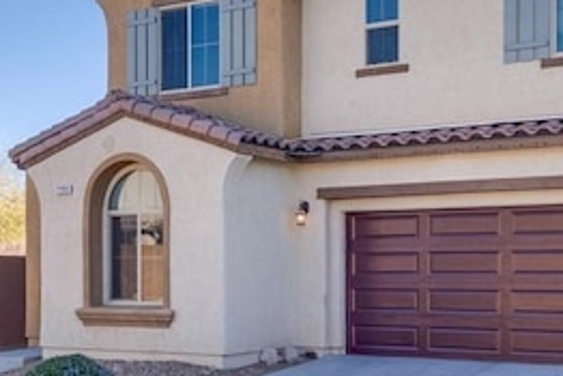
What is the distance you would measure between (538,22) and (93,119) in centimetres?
725

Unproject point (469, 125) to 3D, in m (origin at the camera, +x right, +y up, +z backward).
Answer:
(2.96, 0.98, -14.17)

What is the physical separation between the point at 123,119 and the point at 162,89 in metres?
2.24

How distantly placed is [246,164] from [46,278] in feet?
13.8

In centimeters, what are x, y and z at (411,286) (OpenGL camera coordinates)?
(207, -157, -1442)

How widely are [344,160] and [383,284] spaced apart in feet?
6.91

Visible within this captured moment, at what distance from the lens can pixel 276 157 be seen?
14.7m

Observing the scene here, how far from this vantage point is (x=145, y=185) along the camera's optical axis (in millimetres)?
15497

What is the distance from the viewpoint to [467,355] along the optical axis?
13.8 m

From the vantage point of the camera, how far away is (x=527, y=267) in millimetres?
13285

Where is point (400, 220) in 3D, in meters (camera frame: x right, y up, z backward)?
(1.92, -0.51, -14.56)

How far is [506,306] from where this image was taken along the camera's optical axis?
1346 centimetres

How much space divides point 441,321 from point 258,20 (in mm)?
6038

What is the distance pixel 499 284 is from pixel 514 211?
1.13 m

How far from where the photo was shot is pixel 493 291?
13585mm

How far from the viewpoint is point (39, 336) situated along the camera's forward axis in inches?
670

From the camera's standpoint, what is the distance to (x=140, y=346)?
1486 centimetres

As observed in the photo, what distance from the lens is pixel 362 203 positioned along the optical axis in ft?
48.6
